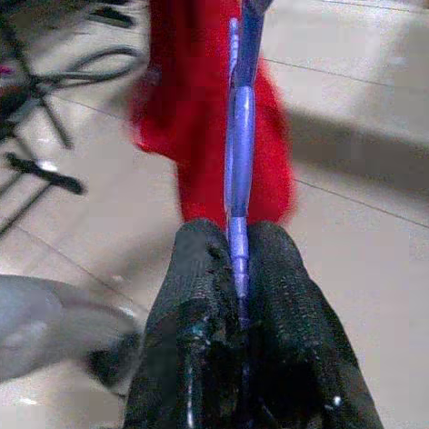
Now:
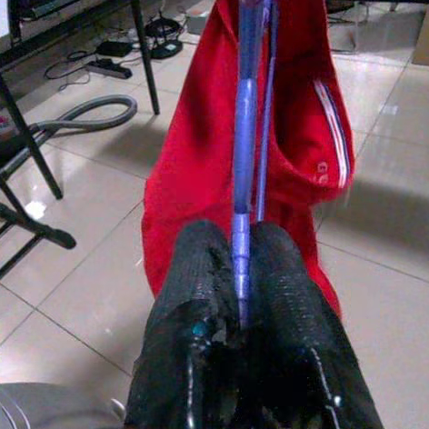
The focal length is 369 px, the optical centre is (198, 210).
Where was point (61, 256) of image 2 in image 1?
[71, 201]
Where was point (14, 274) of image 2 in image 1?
[29, 218]
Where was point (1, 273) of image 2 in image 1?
[17, 217]
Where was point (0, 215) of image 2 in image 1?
[13, 164]
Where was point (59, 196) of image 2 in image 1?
[68, 146]
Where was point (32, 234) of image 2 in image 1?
[44, 181]
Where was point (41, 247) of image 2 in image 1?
[52, 193]
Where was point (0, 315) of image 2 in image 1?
[19, 254]
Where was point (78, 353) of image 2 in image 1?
[92, 285]
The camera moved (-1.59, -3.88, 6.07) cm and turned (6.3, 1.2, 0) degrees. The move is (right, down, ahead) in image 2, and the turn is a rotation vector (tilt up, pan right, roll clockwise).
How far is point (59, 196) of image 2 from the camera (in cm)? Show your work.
Match in image 1: (68, 146)
Lens distortion: small
With the camera's turn undone = (68, 146) rotated by (-6.3, -1.2, 0) degrees = (61, 187)
Shift in y = 187 - 196 = -9 px, too small to triangulate
Depth ~ 131.9 cm
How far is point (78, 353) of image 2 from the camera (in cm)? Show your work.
Match in image 1: (92, 285)
Lens distortion: small
With the camera's turn undone = (92, 285) rotated by (-6.3, -1.2, 0) degrees = (80, 329)
Shift in y = 329 - 353 = -24 px
Pixels from centre = 329 - 210 = 119 px
Depth = (focal length * move down - pixels from centre * move ahead) / shift = (369 * (-3.88) - 119 * 6.07) / (-24) = (-1431.72 - 722.33) / (-24) = -2154.05 / (-24) = 89.8 cm
